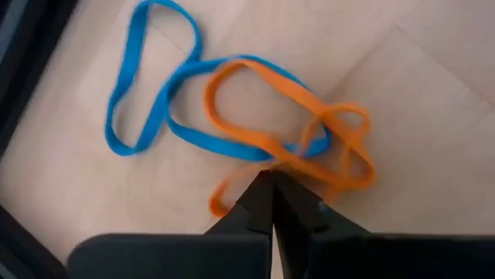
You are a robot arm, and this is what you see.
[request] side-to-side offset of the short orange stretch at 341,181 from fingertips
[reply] 2.5 cm right, roughly.
